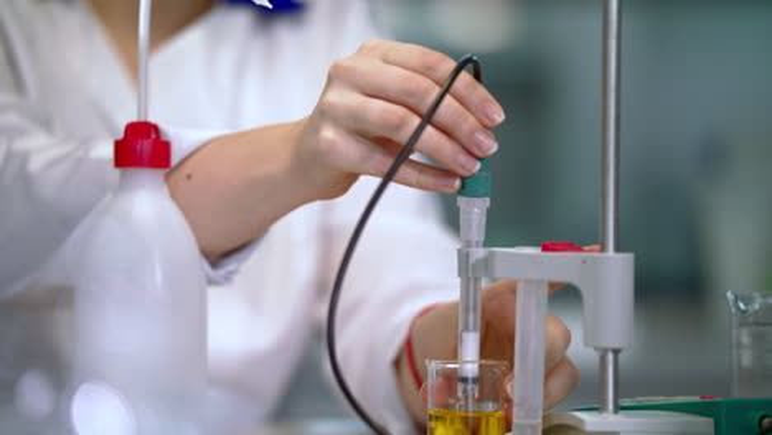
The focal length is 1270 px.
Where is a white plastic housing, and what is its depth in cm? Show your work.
Pixel: (576, 271)
Endpoints: (461, 249), (632, 308)
Size in the image = √((632 − 461)² + (308 − 249)²) = 181 px
True size ≈ 9.0 cm
Distance = focal length × true size ÷ size in the image = 1270 × 9.0 ÷ 181 = 63.1 cm
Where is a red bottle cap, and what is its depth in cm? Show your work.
Pixel: (142, 147)
Endpoints: (116, 142), (170, 154)
Size in the image = √((170 − 116)² + (154 − 142)²) = 55 px
True size ≈ 3.1 cm
Distance = focal length × true size ÷ size in the image = 1270 × 3.1 ÷ 55 = 71.6 cm
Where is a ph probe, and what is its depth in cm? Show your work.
Pixel: (470, 284)
Endpoints: (467, 397), (482, 159)
Size in the image = √((482 − 467)² + (397 − 159)²) = 238 px
True size ≈ 13.0 cm
Distance = focal length × true size ÷ size in the image = 1270 × 13.0 ÷ 238 = 69.4 cm
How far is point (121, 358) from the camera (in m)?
0.70
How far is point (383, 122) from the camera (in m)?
0.71
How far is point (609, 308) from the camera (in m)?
0.63
